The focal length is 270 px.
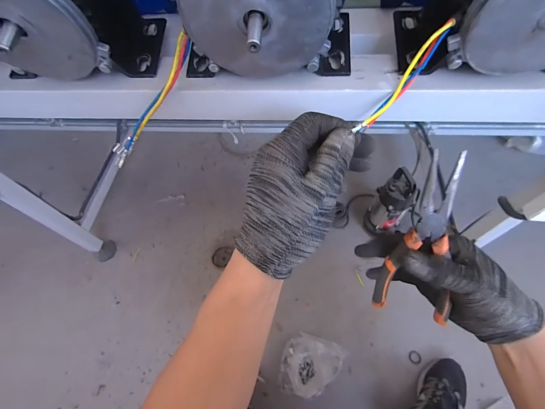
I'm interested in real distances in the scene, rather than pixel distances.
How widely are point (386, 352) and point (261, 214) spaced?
0.794 meters

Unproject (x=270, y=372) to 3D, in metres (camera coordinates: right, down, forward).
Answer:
(-0.004, 0.480, 0.761)

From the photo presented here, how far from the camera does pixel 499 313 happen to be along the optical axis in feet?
0.802

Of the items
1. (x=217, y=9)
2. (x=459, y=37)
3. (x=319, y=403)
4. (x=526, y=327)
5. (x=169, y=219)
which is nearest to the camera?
(x=217, y=9)

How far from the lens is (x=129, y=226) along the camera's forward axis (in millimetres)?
1009

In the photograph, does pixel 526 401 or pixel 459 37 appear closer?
pixel 459 37

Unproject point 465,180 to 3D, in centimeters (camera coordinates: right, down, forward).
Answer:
(84.3, -10.4, 116.4)

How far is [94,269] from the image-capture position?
3.147 ft

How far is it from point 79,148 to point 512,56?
1466 millimetres

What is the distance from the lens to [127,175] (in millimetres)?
1028

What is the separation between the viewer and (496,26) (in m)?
0.204

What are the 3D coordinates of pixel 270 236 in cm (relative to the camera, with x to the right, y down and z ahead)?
(-0.2, 2.3, 19.4)

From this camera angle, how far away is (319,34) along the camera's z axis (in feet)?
0.706

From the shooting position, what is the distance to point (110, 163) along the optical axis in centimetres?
98.5

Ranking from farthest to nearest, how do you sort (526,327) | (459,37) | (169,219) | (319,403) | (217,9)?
(169,219)
(319,403)
(526,327)
(459,37)
(217,9)

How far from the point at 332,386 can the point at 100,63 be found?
34.24 inches

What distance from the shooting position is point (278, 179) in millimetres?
194

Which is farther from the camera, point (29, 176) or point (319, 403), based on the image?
point (29, 176)

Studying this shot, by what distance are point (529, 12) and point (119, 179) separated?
111.9 centimetres

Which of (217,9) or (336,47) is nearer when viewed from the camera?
(217,9)

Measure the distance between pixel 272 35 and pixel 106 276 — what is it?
1.017 meters

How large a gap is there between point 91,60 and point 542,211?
2.321 feet

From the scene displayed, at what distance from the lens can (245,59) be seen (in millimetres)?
243
